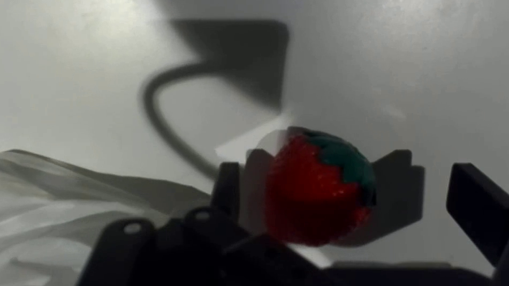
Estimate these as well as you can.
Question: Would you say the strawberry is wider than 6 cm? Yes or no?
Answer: no

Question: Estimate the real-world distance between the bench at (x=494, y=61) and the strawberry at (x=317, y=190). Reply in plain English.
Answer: 10.3 cm or so.

